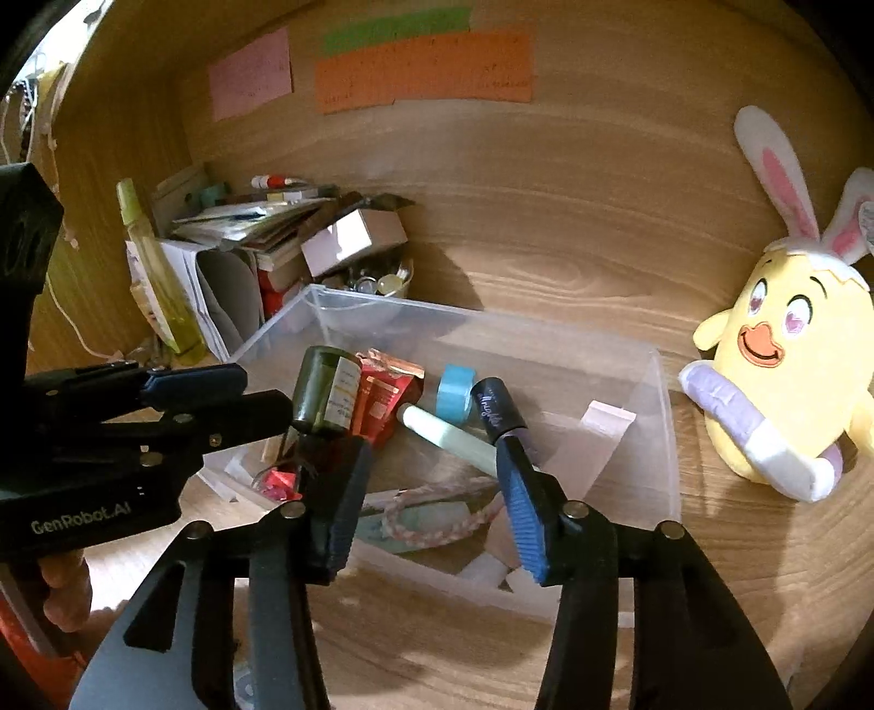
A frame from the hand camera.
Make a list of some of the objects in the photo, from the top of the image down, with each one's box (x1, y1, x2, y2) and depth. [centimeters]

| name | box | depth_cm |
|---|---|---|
| yellow transparent bottle | [116, 178, 207, 365] | 28.4 |
| white cardboard box | [302, 209, 407, 278] | 25.7 |
| white cardboard box | [126, 240, 264, 362] | 25.1 |
| clear plastic bin | [234, 286, 680, 617] | 22.2 |
| dark green bottle | [292, 346, 361, 437] | 19.6 |
| red packet | [351, 349, 424, 448] | 23.2 |
| blue tape roll | [435, 364, 476, 425] | 21.9 |
| black cylindrical bottle | [471, 377, 527, 444] | 21.2 |
| white squeeze tube | [459, 400, 636, 594] | 18.1 |
| white squeeze tube | [397, 404, 497, 477] | 18.8 |

